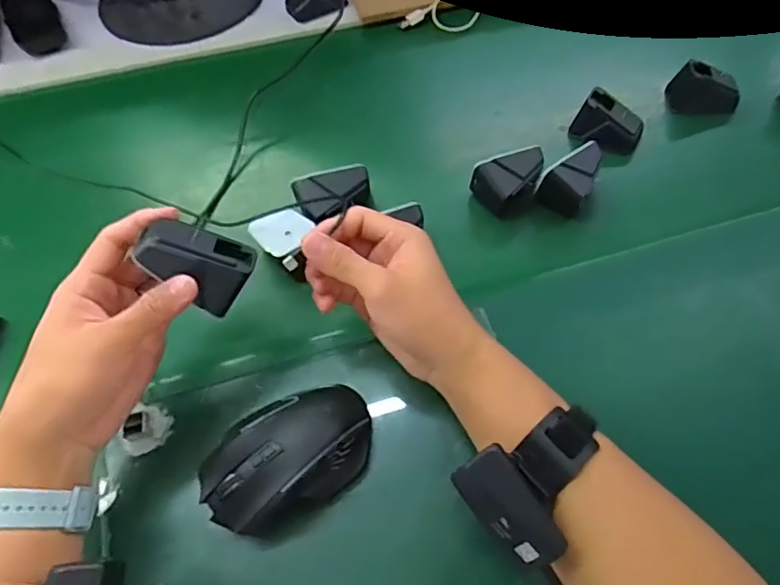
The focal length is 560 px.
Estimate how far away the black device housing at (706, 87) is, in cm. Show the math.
Endpoints: (664, 92), (739, 92)
Physical size ≈ 8.0 cm
Size in the image = 739 - 664 = 75 px
Depth = focal length · physical size / size in the image = 560 · 8.0 / 75 = 59.7 cm
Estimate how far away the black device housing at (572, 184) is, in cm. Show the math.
Endpoints: (593, 140), (555, 213)
Physical size ≈ 7.7 cm
Size in the image = √((593 - 555)² + (213 - 140)²) = 82 px
Depth = focal length · physical size / size in the image = 560 · 7.7 / 82 = 52.6 cm
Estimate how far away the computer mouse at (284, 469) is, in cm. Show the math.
Endpoints: (200, 501), (372, 419)
Physical size ≈ 12.9 cm
Size in the image = √((372 - 200)² + (501 - 419)²) = 191 px
Depth = focal length · physical size / size in the image = 560 · 12.9 / 191 = 37.8 cm
